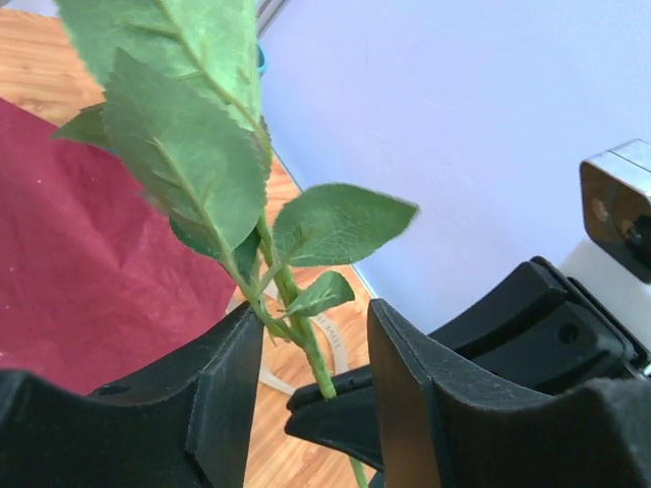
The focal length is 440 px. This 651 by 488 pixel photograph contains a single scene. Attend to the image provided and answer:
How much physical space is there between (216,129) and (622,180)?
0.14m

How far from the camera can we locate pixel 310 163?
82.9 centimetres

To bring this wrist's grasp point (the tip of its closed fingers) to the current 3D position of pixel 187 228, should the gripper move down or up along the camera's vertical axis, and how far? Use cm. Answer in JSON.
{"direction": "up", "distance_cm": 2.4}

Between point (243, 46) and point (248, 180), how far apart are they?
3.4cm

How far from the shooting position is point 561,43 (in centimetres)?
59.6

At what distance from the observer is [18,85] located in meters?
0.46

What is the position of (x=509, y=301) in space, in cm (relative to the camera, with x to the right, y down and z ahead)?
(7.5, 2.4, 18.1)

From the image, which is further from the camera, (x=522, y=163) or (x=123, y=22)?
(x=522, y=163)

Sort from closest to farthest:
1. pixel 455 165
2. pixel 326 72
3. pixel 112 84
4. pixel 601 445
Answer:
pixel 601 445 < pixel 112 84 < pixel 455 165 < pixel 326 72

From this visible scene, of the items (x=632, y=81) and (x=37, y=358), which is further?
(x=632, y=81)

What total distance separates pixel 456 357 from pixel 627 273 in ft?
0.39

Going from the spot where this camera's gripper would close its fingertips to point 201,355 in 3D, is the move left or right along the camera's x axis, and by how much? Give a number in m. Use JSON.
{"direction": "left", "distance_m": 0.021}

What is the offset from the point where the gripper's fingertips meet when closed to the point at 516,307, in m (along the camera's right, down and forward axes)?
(0.081, 0.005, 0.028)

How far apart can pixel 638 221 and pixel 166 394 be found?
0.17 m

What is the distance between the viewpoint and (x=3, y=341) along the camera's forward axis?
0.32m

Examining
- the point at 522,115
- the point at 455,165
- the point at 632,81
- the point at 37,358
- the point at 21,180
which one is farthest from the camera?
the point at 455,165

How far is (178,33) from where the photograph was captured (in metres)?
0.10

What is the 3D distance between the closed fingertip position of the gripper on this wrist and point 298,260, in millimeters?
26

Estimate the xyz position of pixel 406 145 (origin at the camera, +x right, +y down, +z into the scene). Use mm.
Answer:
(133, -162, 732)

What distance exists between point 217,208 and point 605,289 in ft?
0.51

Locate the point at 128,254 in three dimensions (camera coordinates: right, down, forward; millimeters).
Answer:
(-196, 11, 430)

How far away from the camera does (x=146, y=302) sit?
1.397 ft

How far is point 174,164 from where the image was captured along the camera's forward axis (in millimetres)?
101

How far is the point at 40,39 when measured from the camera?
1.711ft

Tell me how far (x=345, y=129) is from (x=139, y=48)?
70.2 centimetres

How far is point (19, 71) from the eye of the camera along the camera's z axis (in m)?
0.47

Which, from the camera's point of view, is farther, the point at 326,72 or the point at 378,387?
the point at 326,72
